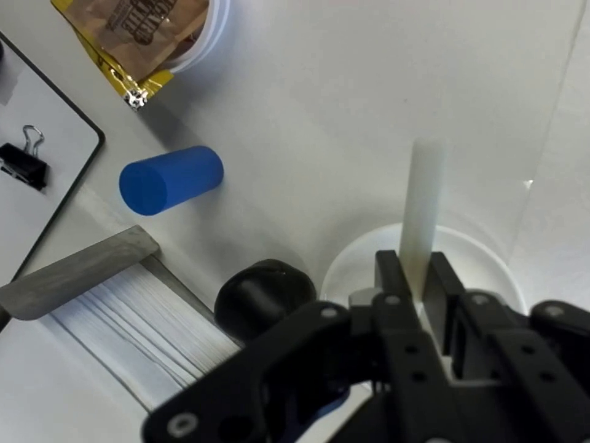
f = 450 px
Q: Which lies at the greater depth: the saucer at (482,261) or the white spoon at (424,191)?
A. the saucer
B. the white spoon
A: A. the saucer
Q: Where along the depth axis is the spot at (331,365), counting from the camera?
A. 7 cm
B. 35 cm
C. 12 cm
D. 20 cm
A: C. 12 cm
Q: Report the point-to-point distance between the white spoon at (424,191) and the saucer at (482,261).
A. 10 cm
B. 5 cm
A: A. 10 cm
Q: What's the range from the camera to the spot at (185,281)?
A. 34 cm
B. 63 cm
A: A. 34 cm
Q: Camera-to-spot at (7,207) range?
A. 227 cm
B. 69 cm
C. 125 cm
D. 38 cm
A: D. 38 cm
